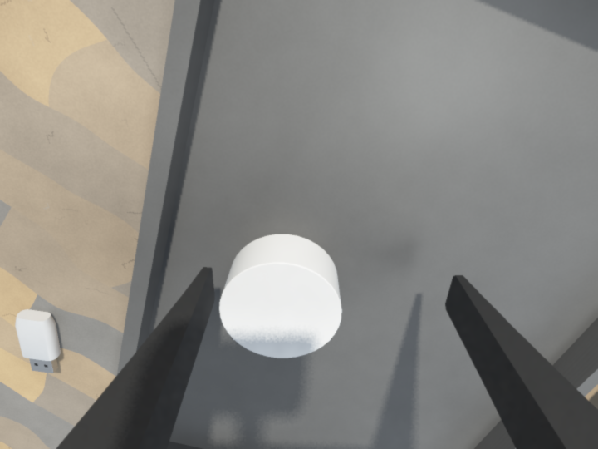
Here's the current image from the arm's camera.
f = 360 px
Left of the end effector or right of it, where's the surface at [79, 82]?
left
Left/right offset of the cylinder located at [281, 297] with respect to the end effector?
0.020 metres left
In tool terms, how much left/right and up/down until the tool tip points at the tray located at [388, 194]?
0.025 metres right; 0.028 metres up
